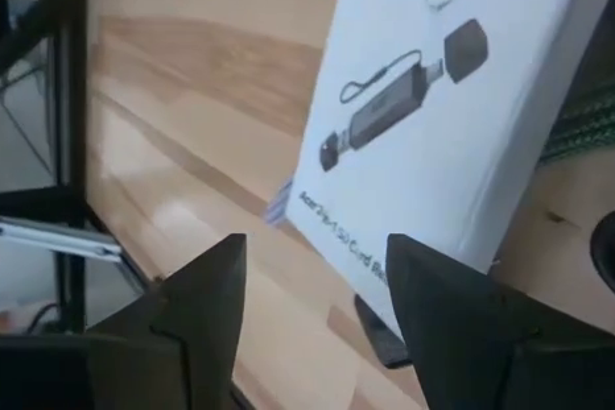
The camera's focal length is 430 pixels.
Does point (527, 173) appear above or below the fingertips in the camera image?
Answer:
Above
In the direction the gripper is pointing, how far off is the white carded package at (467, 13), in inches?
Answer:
Approx. 0.8 inches
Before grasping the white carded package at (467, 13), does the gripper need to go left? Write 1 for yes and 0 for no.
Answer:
0
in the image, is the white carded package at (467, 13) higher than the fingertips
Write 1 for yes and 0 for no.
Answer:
1
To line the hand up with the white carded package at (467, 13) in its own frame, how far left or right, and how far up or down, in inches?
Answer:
Right by 1.5 inches, up by 2.2 inches
